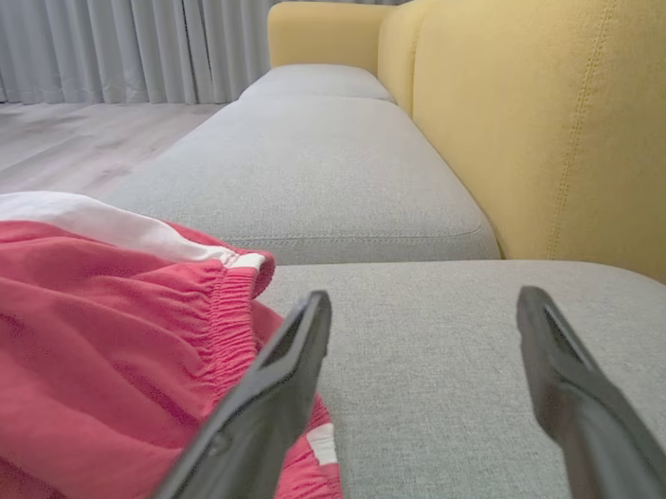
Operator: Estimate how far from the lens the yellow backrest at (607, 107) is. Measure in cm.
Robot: around 47.2 centimetres
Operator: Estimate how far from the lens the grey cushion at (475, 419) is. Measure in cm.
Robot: around 24.4 centimetres
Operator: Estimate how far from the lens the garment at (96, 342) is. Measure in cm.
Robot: around 18.1 centimetres
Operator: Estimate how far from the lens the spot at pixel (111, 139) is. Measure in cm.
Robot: around 256.3 centimetres
